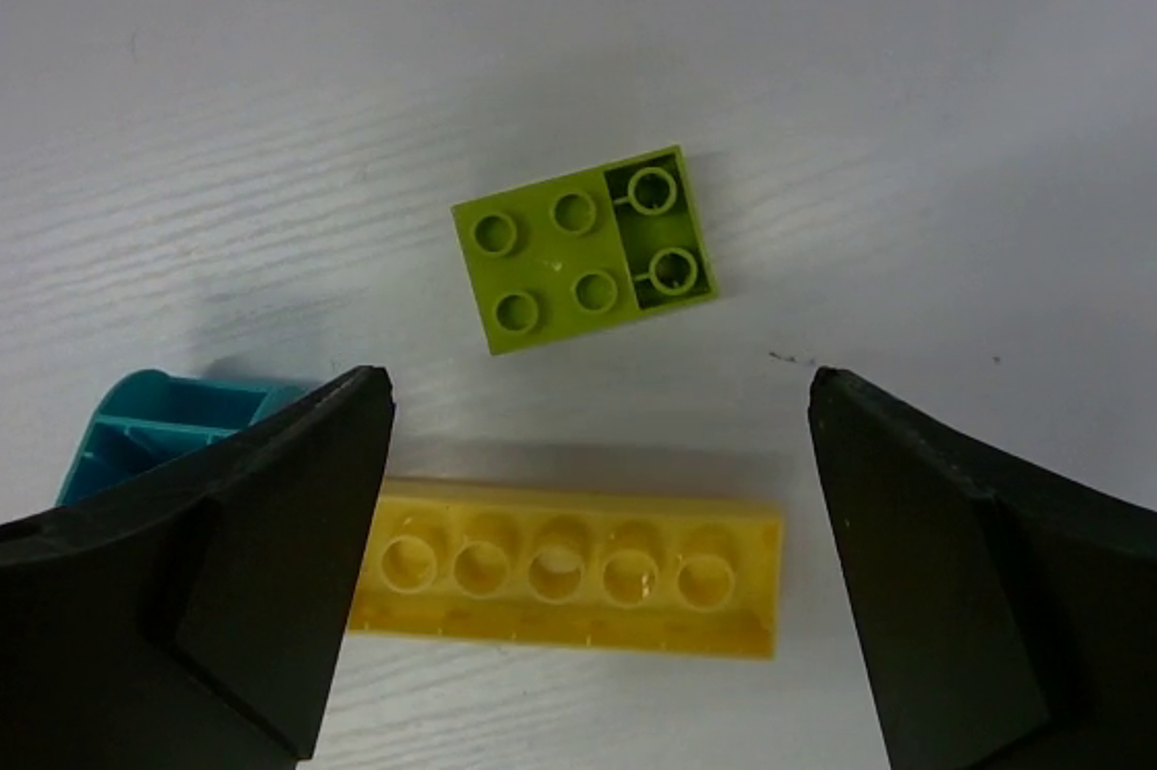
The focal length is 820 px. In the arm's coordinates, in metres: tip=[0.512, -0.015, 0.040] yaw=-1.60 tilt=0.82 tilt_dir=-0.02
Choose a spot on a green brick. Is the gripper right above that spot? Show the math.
Green brick: at (596, 248)
Where the gripper would land: (601, 360)
Gap right in the picture ~ -0.001 m
Gap up in the picture ~ 0.024 m
Picture right, in the arm's axes = (cos(yaw), sin(yaw)) = (cos(-1.60), sin(-1.60)) = (-0.029, -1.000)
Picture up, in the arm's axes = (-sin(yaw), cos(yaw)) = (1.000, -0.029)
Move = gap right * picture right + gap up * picture up = -0.001 * (-0.029, -1.000) + 0.024 * (1.000, -0.029) = (0.024, 0.000) m
New position = tip + move = (0.512, -0.015) + (0.024, 0.000) = (0.536, -0.015) m
Length of the move = sqrt(0.024**2 + 0.000**2) = 0.024 m
Lined up (within 0.02 m)? 0.024 >= 0.02, so no
